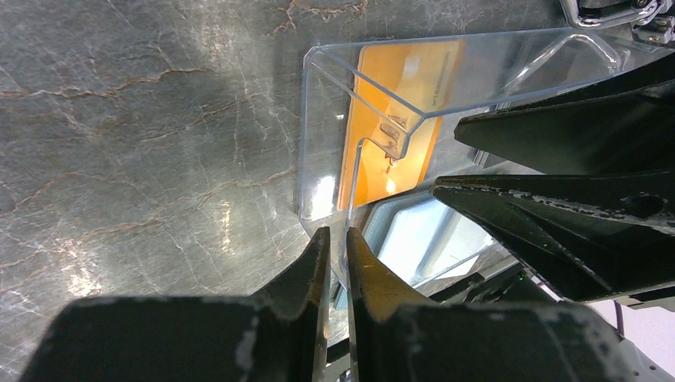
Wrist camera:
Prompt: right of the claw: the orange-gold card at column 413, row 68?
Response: Yes.

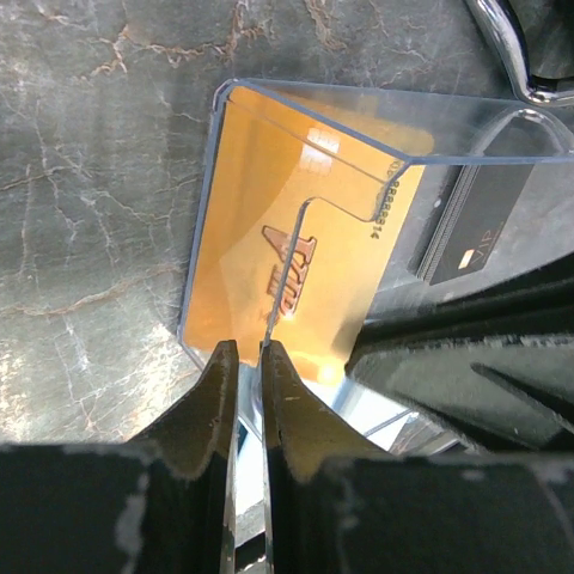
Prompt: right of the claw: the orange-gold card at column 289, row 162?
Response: Yes.

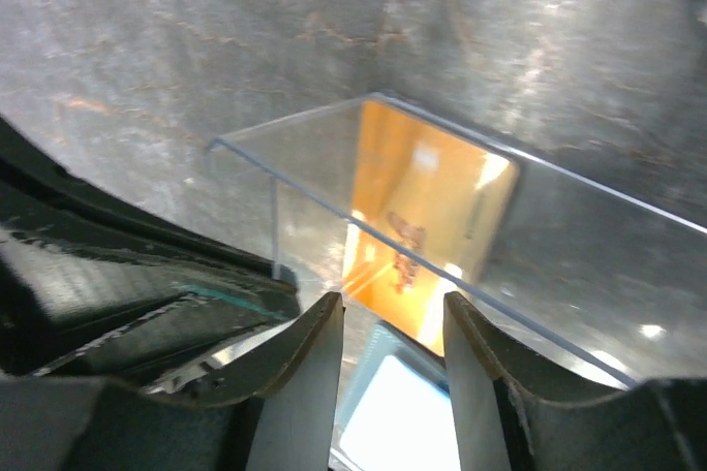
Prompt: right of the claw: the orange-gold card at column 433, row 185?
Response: Yes.

